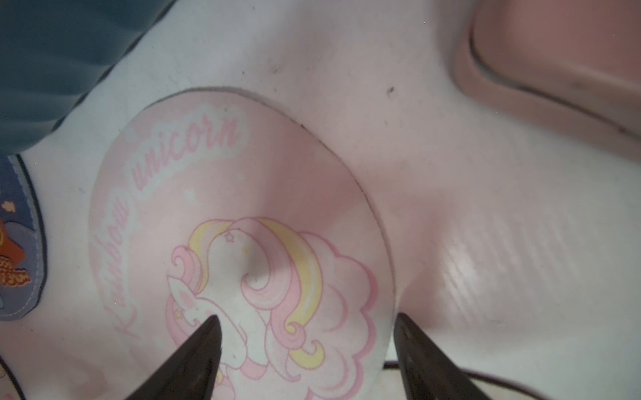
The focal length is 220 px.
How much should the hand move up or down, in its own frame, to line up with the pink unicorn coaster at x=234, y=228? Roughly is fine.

It's 3 centimeters up.

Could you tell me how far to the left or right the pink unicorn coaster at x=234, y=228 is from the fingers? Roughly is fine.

About 4 centimeters left.

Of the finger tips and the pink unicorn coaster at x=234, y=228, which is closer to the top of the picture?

The pink unicorn coaster at x=234, y=228 is closer to the top edge than the finger tips.

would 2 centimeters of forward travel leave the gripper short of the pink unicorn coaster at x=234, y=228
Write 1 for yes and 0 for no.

1

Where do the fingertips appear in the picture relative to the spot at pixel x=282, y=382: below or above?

In the picture, the fingertips are above the spot at pixel x=282, y=382.

